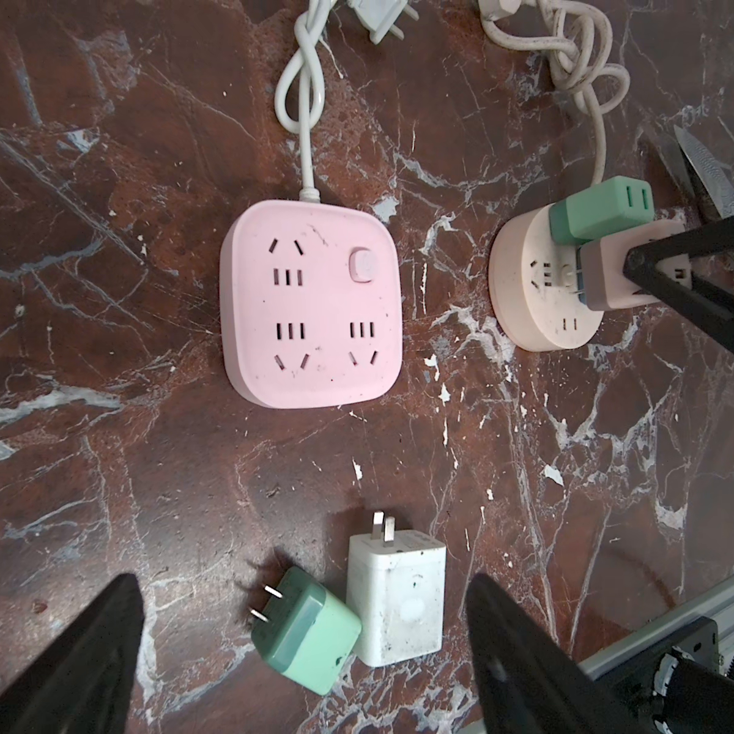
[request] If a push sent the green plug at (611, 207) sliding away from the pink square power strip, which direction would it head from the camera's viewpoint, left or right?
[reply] right
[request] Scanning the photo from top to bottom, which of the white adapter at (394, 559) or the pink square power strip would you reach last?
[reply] the white adapter
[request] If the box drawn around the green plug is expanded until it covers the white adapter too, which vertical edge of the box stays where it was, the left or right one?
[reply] right
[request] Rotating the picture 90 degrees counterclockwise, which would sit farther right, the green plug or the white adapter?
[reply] the white adapter
